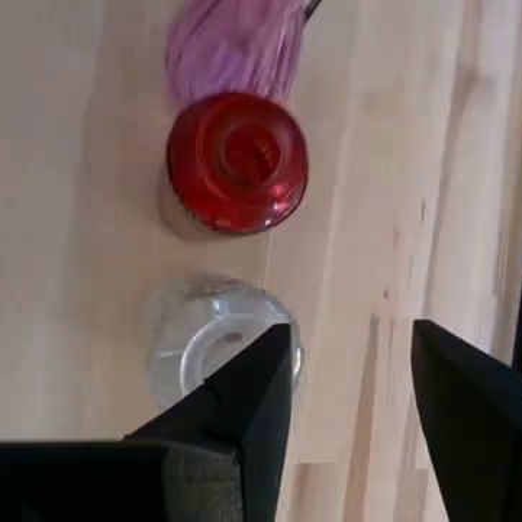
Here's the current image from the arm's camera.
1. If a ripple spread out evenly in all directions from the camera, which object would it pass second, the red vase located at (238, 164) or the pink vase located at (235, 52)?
the pink vase
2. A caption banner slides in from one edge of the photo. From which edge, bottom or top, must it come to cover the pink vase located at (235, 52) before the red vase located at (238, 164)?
top
